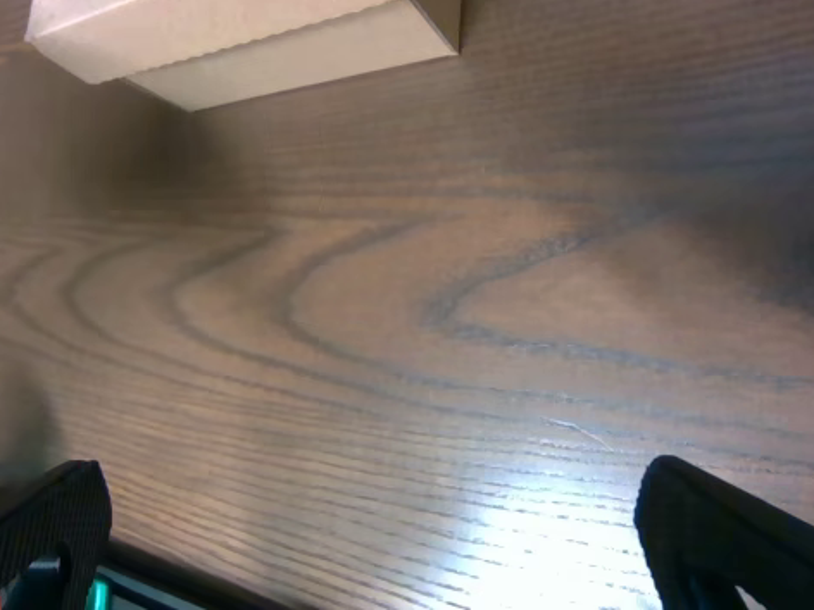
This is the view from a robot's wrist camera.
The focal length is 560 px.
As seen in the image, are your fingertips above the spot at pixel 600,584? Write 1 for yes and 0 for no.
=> 1
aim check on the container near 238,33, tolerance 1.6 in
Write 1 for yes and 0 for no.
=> 0
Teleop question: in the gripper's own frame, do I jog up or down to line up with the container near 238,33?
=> up
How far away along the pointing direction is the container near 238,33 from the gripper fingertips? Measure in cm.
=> 20.8
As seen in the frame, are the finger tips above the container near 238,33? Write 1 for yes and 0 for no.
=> 0
